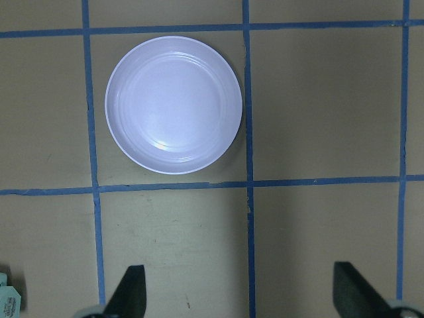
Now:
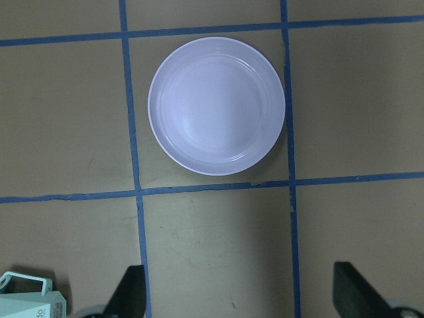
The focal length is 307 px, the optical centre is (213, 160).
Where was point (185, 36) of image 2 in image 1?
[147, 35]
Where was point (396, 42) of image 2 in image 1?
[356, 47]
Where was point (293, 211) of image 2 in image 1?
[250, 212]
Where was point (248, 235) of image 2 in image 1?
[205, 235]
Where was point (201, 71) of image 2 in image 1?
[161, 69]
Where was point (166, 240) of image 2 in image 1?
[123, 238]
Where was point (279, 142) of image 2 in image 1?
[237, 143]
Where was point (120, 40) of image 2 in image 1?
[81, 36]
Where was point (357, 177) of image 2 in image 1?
[315, 180]
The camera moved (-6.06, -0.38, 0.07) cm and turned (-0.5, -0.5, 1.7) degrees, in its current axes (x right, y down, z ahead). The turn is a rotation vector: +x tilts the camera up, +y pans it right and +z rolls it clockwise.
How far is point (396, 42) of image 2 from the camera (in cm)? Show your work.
Same point in image 1: (356, 47)
Lens distortion: small
Without the rotation = (356, 47) rotated by (0.5, 0.5, -1.7) degrees = (356, 39)
Parallax in x = 356 − 396 = -40 px
Pixels from centre = 356 − 213 = 143 px
Depth = (focal length × move right − pixels from centre × move ahead) ÷ parallax = (307 × (-6.06) − 143 × 0.07) ÷ (-40) = (-1860.42 − 10.01) ÷ (-40) = -1870.43 ÷ (-40) = 46.8 cm
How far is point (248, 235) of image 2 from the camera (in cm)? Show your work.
Same point in image 1: (205, 235)
Lens distortion: small
Without the rotation = (205, 235) rotated by (0.5, 0.5, -1.7) degrees = (210, 232)
Parallax in x = 210 − 248 = -38 px
Pixels from centre = 210 − 213 = -3 px
Depth = (focal length × move right − pixels from centre × move ahead) ÷ parallax = (307 × (-6.06) − (-3) × 0.07) ÷ (-38) = (-1860.42 − (-0.21)) ÷ (-38) = -1860.21 ÷ (-38) = 49.0 cm
